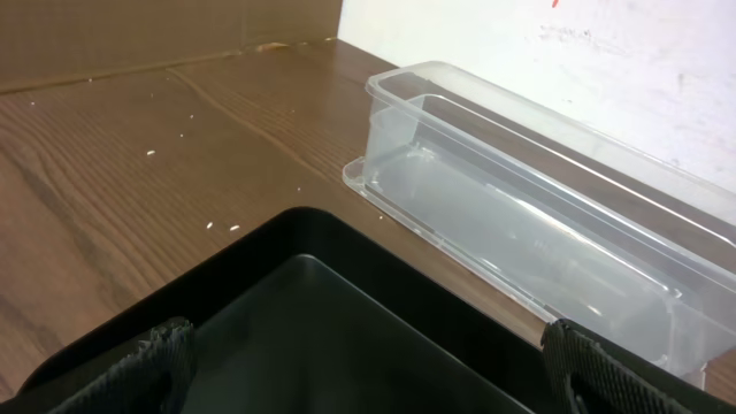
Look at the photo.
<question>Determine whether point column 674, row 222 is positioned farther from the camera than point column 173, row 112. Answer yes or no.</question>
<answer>no</answer>
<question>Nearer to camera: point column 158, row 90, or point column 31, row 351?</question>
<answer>point column 31, row 351</answer>
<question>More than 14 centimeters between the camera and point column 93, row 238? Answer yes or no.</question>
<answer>yes</answer>
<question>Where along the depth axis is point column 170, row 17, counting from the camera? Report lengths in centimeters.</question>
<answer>45</answer>
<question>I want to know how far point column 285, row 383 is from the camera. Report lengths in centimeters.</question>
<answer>21</answer>
